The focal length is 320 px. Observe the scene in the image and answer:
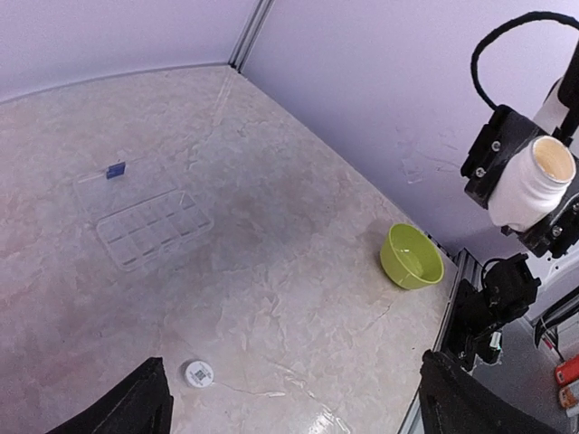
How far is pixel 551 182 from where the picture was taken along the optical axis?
8.9cm

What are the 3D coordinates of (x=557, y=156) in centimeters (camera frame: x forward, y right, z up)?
(9.0, 10.1, 2.3)

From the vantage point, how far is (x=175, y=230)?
0.357 metres

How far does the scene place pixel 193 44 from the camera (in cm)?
62.5

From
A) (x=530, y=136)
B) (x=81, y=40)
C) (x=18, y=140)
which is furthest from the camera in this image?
(x=81, y=40)

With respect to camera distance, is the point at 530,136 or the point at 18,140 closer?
the point at 530,136

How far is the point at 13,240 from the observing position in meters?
0.244

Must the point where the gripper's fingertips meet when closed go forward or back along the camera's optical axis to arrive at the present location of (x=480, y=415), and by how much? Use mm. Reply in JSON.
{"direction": "back", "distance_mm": 38}

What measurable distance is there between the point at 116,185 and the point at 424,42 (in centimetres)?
59.9

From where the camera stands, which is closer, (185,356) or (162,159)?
(185,356)

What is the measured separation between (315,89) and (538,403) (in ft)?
2.786

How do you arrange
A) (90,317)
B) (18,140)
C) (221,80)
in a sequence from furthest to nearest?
(221,80), (18,140), (90,317)

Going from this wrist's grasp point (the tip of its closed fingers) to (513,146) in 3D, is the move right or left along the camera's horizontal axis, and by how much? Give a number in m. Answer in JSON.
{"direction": "right", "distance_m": 0.115}

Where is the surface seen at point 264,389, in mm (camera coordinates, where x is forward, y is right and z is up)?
(280, -25, -167)

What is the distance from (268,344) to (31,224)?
0.949 feet

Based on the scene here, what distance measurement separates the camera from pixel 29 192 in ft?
0.936

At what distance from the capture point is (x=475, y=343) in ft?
1.454

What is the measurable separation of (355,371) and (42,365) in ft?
1.062

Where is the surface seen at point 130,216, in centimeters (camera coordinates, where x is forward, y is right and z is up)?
(33.7, -18.4, 0.1)

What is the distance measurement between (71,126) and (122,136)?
84 millimetres

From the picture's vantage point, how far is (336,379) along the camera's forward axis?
1.047 ft

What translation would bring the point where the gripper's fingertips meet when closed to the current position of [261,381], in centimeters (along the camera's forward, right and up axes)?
(19.0, -3.0, -11.0)

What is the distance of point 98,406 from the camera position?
0.061 meters

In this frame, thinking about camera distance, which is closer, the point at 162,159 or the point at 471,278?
the point at 162,159

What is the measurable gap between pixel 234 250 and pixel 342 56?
508 millimetres

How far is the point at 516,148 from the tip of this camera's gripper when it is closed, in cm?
15.0

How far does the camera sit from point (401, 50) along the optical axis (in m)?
0.566
